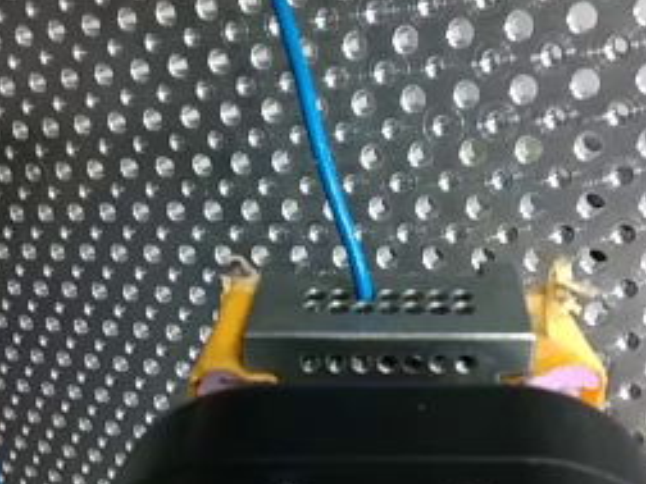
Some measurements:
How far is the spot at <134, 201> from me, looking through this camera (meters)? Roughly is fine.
~0.36 meters.

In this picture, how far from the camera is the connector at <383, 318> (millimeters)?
~118 millimeters.

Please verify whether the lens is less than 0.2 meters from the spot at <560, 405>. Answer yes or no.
Yes.

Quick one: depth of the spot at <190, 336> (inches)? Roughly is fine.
~15 inches.

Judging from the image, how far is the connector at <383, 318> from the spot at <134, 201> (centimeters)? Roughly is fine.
~26 centimeters.

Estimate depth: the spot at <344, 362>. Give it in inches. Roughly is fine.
~5 inches.

